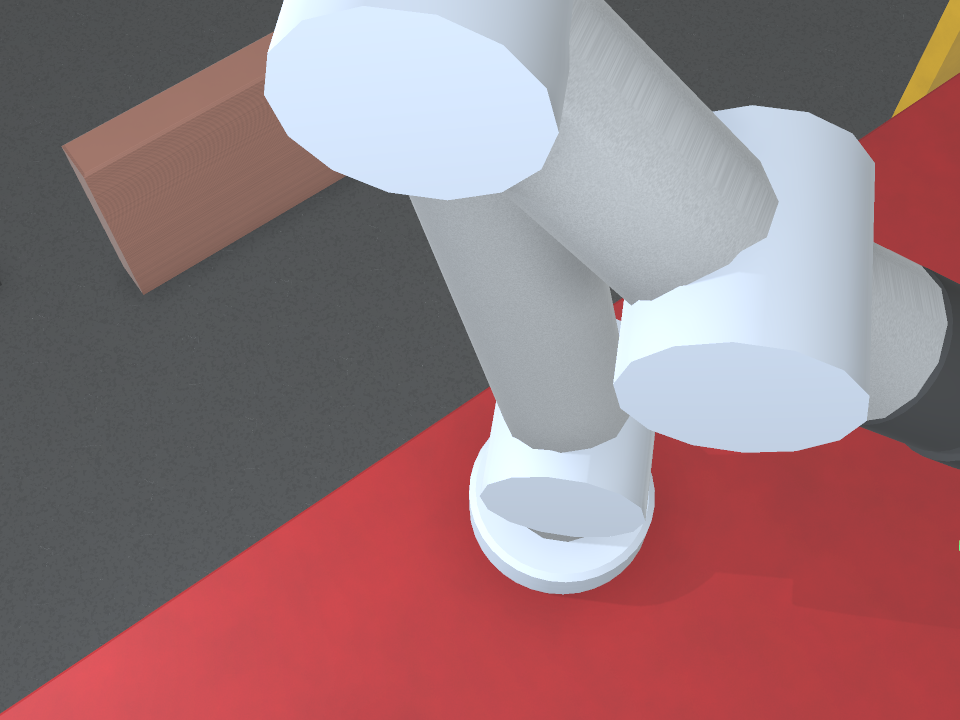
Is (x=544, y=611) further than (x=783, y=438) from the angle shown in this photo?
Yes

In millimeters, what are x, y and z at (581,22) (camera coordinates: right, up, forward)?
(31, 102, 364)

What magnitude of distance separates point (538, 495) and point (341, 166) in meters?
0.284

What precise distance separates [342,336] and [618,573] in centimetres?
118.7

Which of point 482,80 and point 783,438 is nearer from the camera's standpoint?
point 482,80

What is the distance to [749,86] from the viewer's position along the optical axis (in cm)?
210.6

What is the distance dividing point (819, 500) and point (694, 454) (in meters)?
0.085

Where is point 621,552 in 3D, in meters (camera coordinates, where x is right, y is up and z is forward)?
(0.086, -0.117, 0.729)

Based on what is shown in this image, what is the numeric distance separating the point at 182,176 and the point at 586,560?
1.204m

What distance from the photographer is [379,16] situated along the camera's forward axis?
32.0 cm

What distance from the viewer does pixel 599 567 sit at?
725 mm

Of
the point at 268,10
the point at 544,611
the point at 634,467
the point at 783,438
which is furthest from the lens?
the point at 268,10

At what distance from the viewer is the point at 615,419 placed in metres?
0.603

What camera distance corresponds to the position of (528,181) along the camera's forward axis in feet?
1.257

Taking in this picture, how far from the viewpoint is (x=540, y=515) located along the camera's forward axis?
65.3 centimetres

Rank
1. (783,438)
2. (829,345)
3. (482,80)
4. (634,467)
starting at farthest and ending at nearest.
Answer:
1. (634,467)
2. (783,438)
3. (829,345)
4. (482,80)

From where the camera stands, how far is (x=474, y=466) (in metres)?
0.757

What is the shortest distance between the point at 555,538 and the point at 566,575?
0.023m

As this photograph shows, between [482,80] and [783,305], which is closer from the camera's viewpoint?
[482,80]

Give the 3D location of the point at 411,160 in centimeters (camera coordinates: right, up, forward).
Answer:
(-2.1, 6.2, 37.6)

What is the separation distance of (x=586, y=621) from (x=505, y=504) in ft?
0.460

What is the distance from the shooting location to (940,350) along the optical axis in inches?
17.66

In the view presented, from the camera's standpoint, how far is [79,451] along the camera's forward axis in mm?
1800
